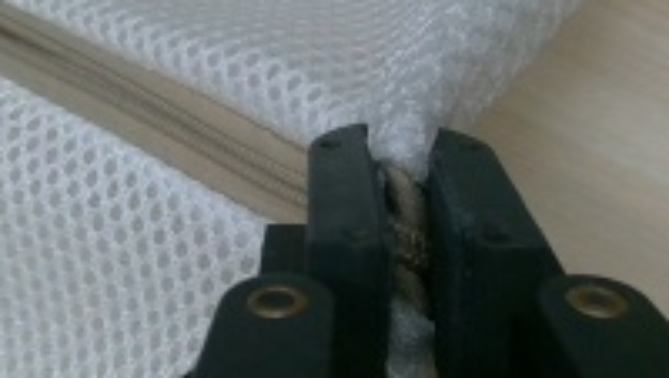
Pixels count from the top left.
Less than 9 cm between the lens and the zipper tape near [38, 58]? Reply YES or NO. NO.
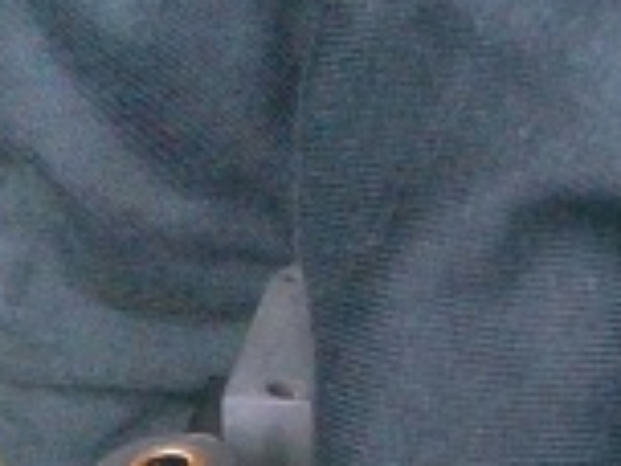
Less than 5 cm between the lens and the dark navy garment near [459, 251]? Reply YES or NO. NO.
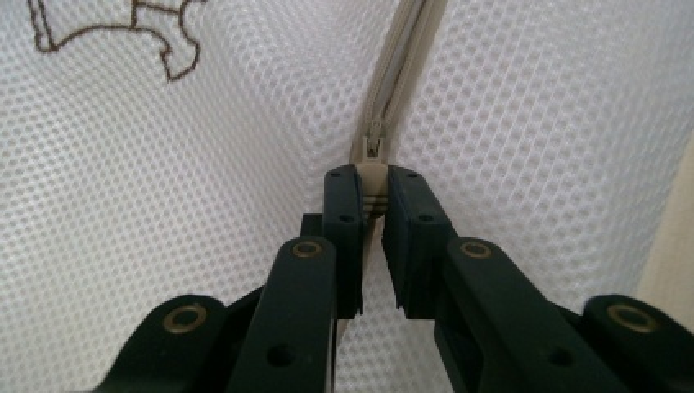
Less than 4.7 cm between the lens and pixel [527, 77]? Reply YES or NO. NO.
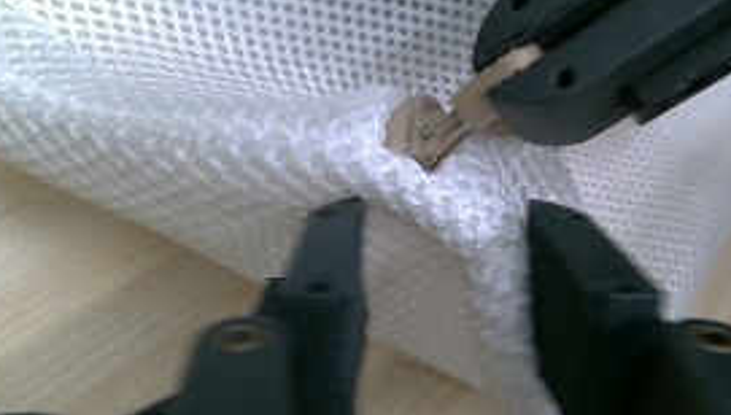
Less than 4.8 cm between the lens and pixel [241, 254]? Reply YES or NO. NO.
